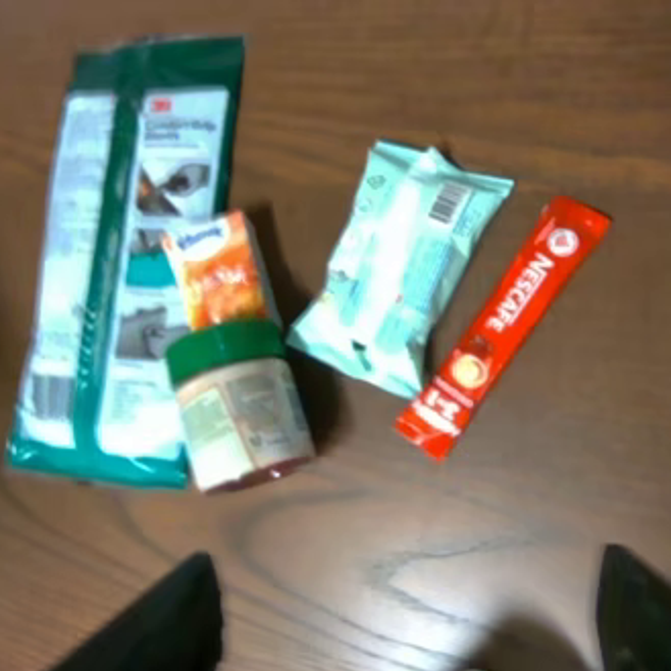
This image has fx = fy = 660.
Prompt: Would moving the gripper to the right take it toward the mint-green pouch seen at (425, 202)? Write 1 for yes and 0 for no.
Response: 1

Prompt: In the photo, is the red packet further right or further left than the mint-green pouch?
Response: right

